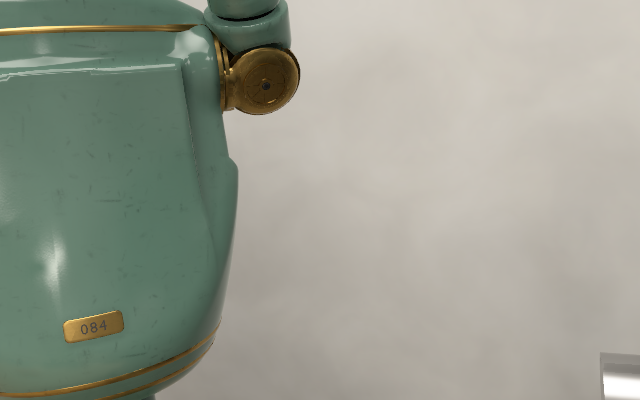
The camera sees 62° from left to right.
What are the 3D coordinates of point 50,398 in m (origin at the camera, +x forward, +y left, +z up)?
(0.576, 0.291, -0.214)

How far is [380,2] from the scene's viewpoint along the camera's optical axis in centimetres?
118.6

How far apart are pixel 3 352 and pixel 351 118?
88.5 centimetres

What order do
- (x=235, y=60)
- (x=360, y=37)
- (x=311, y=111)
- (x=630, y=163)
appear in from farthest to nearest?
(x=311, y=111) → (x=360, y=37) → (x=630, y=163) → (x=235, y=60)

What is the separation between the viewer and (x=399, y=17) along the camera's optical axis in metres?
1.175

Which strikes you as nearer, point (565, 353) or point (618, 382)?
point (618, 382)

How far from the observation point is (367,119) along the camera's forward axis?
124.6cm

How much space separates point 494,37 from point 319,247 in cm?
63.5

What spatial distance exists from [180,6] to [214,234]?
0.284 meters

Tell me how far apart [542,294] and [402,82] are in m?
0.555

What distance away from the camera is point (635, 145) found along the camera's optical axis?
103.4 cm

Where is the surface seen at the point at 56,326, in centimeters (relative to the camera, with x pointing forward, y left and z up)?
(56.5, 27.9, -13.4)

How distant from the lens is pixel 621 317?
1.098m

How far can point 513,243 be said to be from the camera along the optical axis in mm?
1160

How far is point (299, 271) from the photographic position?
1395mm

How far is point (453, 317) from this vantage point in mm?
1245

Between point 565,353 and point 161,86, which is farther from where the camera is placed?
point 565,353

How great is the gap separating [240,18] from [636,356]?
22.53 inches

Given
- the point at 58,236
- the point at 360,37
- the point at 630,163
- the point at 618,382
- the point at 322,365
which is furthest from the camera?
the point at 322,365

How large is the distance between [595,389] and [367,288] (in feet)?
1.765

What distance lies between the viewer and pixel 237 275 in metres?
1.479

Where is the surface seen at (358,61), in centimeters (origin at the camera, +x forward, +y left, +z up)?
(123.1, -8.9, 31.9)

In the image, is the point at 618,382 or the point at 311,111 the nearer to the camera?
the point at 618,382
